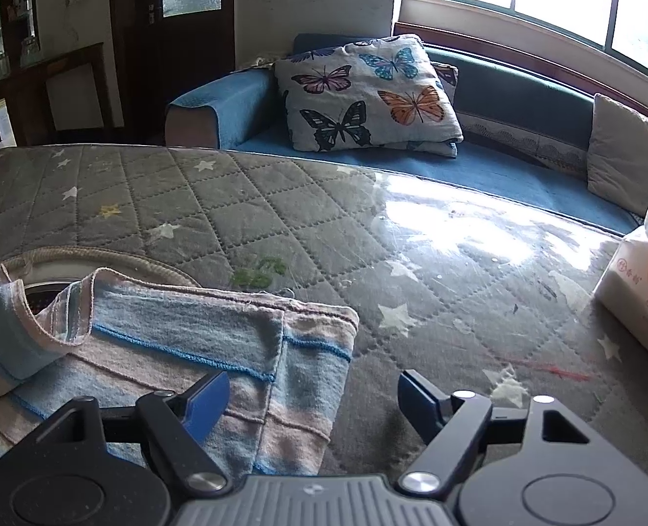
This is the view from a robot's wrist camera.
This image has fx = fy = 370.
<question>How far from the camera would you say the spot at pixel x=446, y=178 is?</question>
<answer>111.0 centimeters</answer>
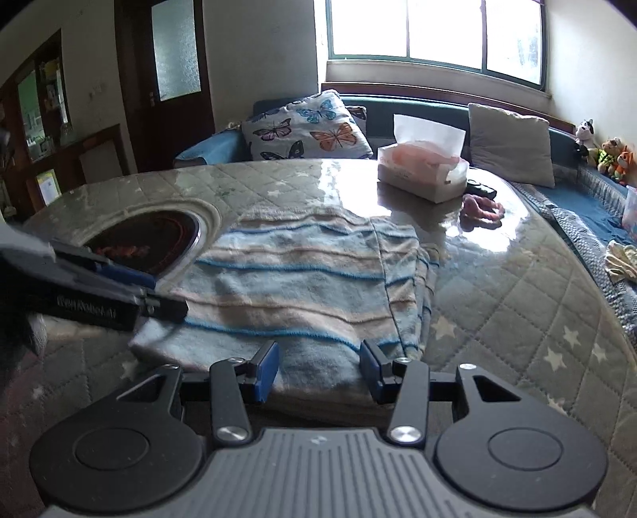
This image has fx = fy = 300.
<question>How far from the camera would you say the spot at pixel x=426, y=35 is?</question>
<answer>179.5 centimeters</answer>
